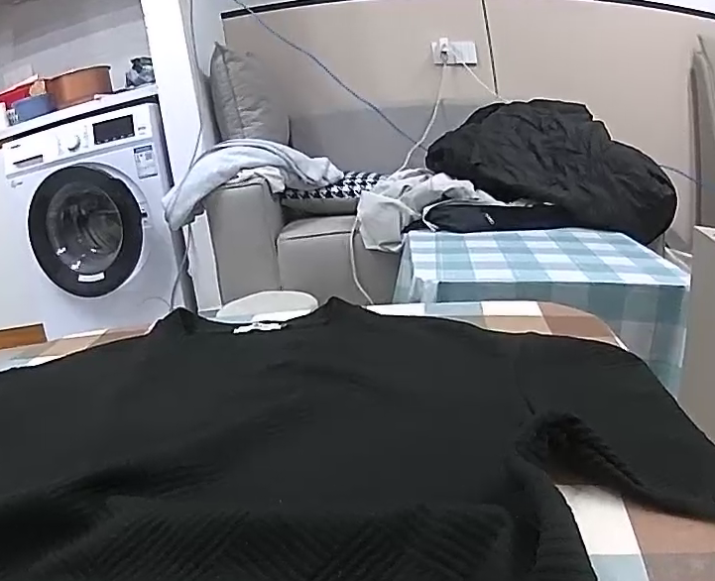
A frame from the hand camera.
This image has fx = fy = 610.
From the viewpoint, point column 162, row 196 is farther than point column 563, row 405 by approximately 1.84 m.
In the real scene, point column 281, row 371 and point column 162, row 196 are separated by 1.92 m, point to point.
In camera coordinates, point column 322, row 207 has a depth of 2.23 m.
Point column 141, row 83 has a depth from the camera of 2.37 m.
